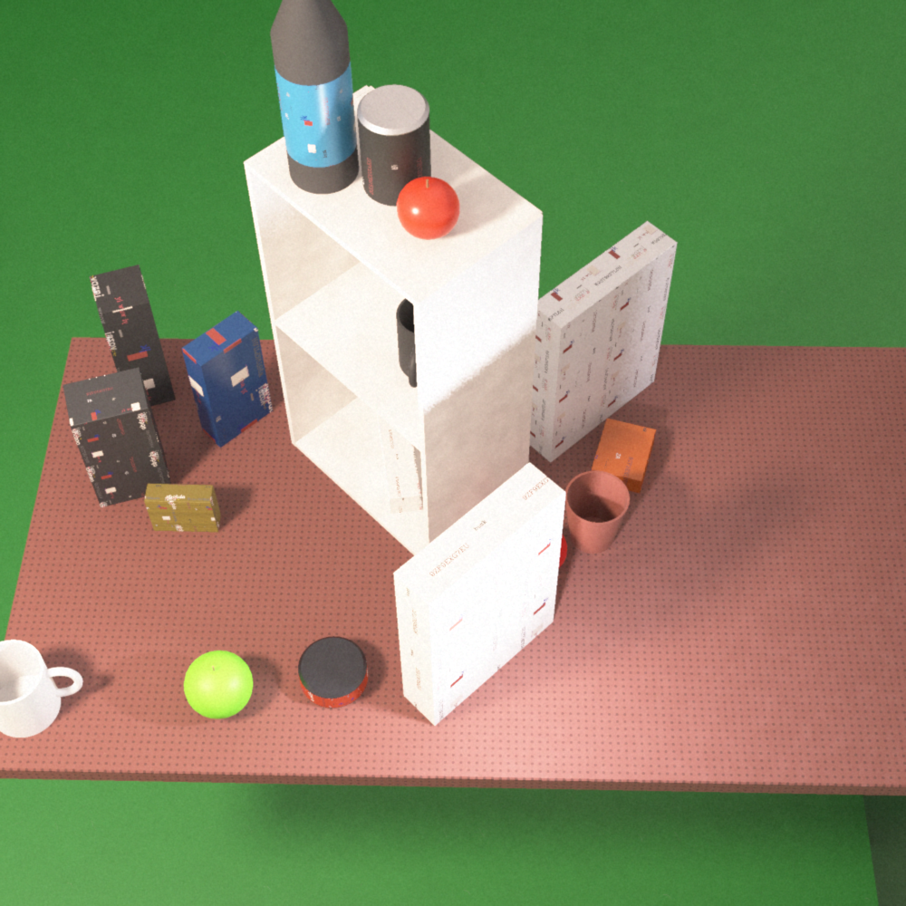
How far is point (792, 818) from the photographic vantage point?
8.276 ft

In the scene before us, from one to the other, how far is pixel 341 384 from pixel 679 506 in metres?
0.490

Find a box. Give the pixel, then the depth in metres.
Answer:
(479,592), 1.637 metres

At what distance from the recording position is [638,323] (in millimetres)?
1940

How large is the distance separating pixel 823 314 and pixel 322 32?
1.975 m

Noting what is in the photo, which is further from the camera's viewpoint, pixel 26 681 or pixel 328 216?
pixel 26 681

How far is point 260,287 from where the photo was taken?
322.7 centimetres

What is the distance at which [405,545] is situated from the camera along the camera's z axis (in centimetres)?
194.5

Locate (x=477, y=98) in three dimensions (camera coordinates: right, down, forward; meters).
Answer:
(0.060, -0.859, 3.570)

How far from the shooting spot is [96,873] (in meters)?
2.478

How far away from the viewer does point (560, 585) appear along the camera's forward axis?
191.3 cm

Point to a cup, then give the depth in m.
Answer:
(595, 506), 1.951 m

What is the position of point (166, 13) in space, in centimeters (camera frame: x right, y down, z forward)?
(-73.2, -112.3, 376.5)

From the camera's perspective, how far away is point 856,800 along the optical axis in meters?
2.540

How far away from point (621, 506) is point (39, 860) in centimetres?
125.3

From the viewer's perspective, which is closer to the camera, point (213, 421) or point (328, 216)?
point (328, 216)

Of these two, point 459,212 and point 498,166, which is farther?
point 498,166

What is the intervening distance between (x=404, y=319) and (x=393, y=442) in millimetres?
281

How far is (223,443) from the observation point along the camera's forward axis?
2.041 meters
